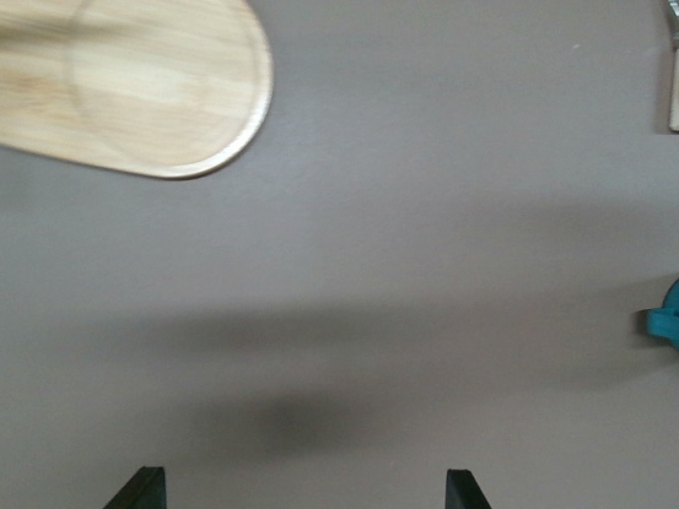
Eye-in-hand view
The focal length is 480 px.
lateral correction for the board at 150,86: Left
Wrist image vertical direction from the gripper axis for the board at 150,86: Up
